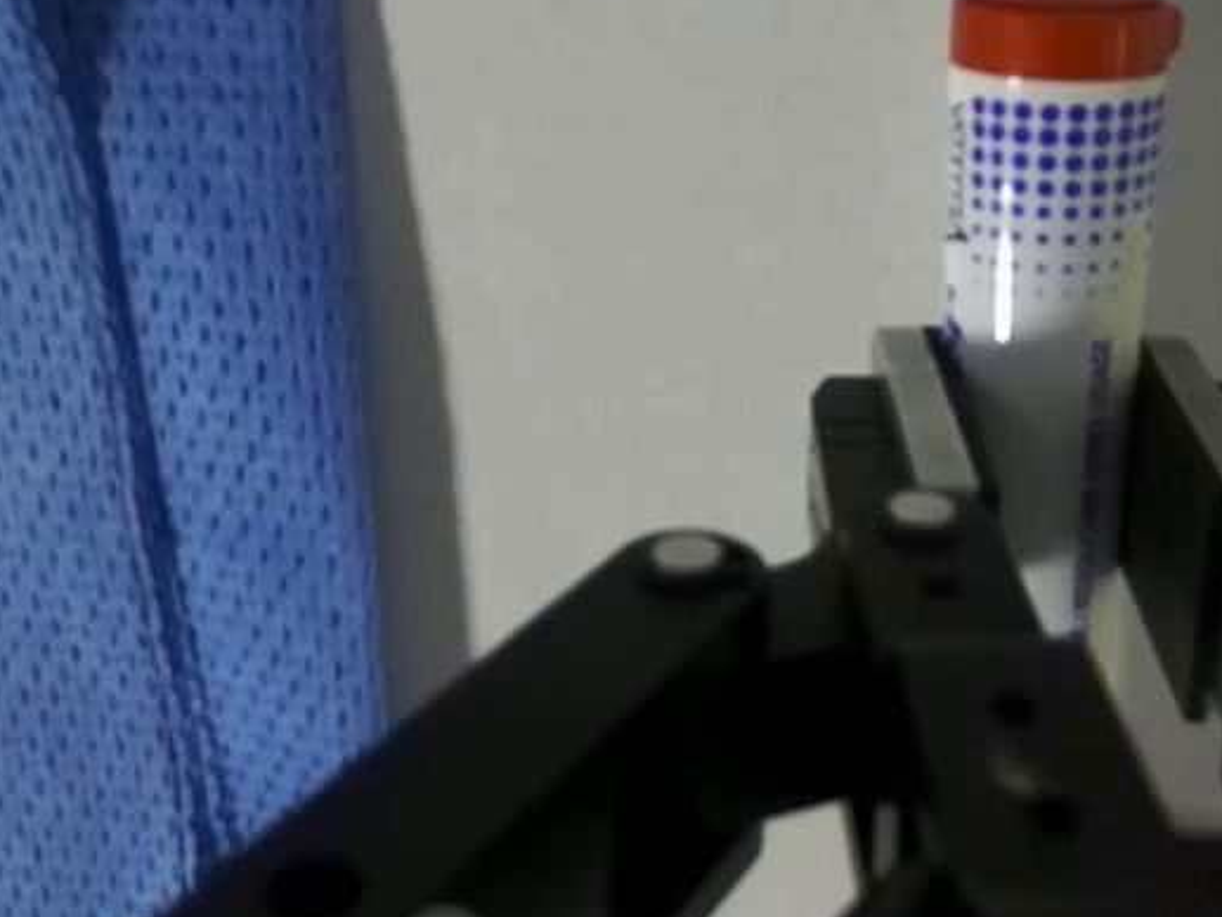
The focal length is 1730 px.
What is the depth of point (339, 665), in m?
0.201
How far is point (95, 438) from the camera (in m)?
0.192
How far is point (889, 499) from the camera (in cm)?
13.5
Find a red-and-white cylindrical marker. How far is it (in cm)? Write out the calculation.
Position in the image: (1060, 41)
Edges: (948, 290), (1140, 315)
Size in the image = √((1140 − 948)² + (315 − 290)²) = 194 px
Real size ≈ 1.8 cm
Distance from the camera = focal length × real size ÷ size in the image = 1730 × 1.8 ÷ 194 = 16.1 cm
